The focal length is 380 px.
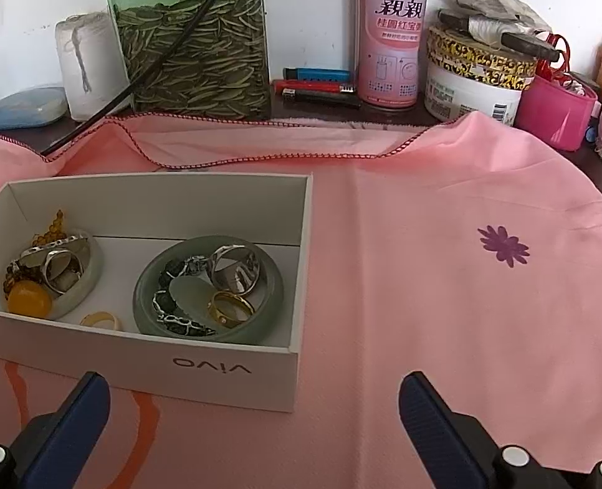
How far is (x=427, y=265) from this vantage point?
0.644 ft

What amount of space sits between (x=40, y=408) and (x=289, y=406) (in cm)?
11.2

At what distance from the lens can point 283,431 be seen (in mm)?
133

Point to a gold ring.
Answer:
[232,307]

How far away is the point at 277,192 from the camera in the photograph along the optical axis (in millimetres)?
180

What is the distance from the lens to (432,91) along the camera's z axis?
1.075 feet

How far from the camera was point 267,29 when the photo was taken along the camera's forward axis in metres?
0.352

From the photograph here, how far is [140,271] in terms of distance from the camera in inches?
7.48

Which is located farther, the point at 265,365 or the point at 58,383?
the point at 58,383

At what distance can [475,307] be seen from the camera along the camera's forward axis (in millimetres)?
177

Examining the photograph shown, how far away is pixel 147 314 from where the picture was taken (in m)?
0.158

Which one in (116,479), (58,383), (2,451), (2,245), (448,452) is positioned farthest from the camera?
(2,245)

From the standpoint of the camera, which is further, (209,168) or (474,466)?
(209,168)

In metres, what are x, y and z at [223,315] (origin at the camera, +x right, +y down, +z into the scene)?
(-0.033, 0.031, 0.161)

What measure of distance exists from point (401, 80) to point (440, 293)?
0.735 feet

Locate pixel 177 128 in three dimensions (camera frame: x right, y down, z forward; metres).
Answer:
(-0.091, -0.089, 0.268)

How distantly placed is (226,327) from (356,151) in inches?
6.16

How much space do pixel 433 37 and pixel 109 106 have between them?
0.905 ft
